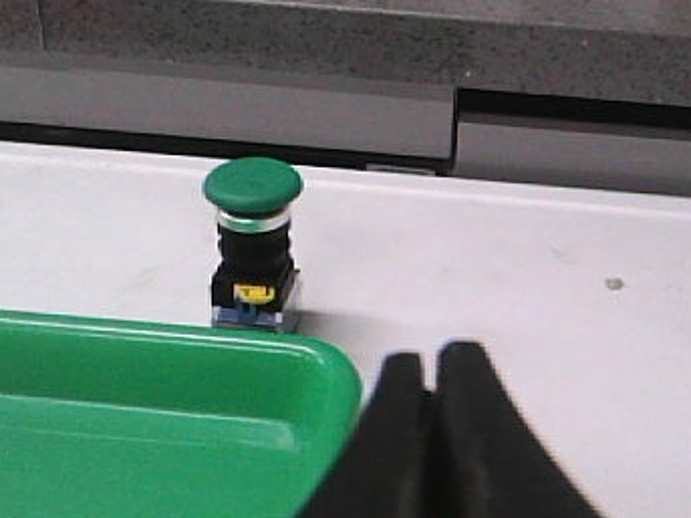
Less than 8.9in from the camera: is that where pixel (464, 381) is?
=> yes
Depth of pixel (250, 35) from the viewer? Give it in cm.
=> Estimated at 51.8cm.
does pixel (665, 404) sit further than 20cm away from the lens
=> yes
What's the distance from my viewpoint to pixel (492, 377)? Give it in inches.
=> It's about 4.1in away.
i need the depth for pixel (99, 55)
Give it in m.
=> 0.550m, roughly.
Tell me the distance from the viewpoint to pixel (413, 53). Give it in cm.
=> Its depth is about 50.8cm.
